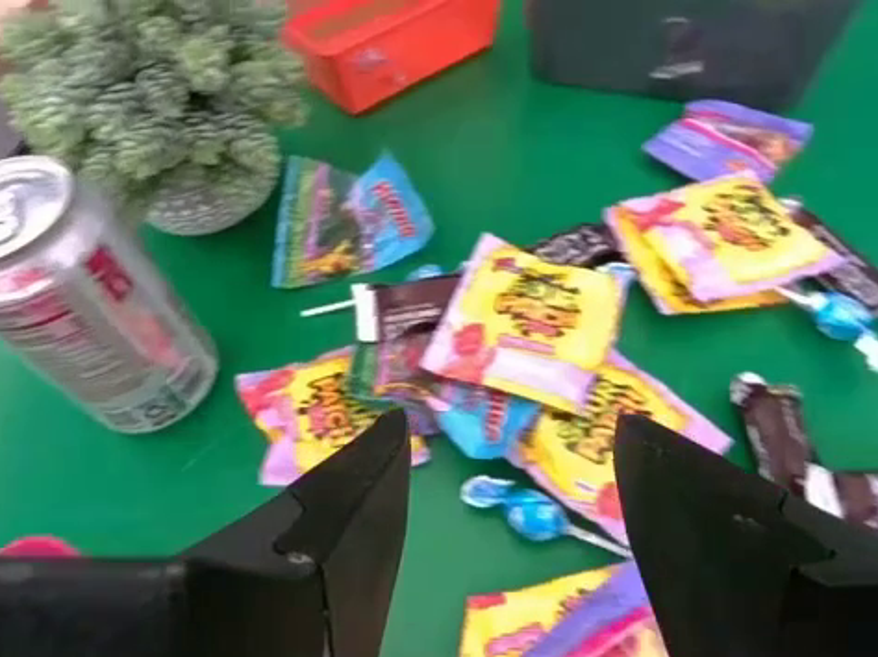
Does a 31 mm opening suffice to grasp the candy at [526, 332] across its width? no
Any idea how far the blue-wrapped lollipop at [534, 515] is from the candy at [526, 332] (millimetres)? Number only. 79
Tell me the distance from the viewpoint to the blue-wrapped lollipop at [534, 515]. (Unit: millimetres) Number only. 237
